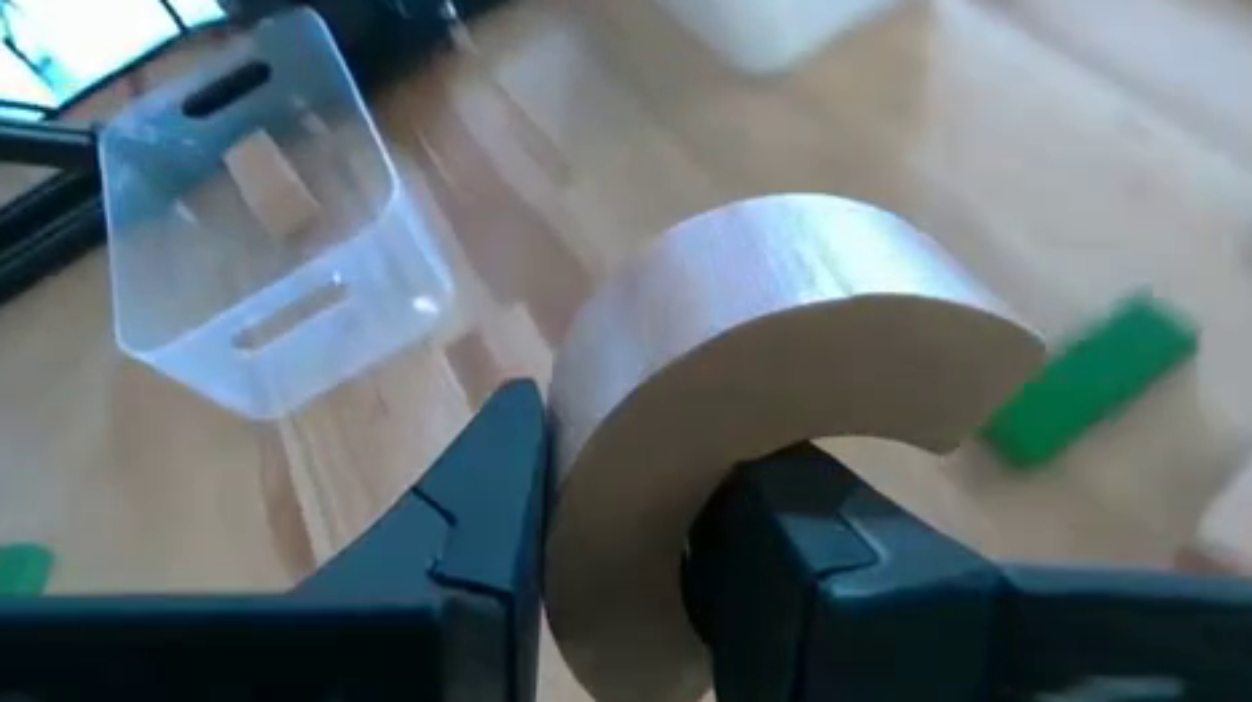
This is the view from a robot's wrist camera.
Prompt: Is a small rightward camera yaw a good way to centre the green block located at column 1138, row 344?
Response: Yes

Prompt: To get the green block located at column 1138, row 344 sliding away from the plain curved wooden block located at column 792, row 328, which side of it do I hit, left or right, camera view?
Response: Left

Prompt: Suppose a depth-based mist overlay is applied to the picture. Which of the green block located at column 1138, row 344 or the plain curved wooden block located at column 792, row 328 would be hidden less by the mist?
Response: The plain curved wooden block

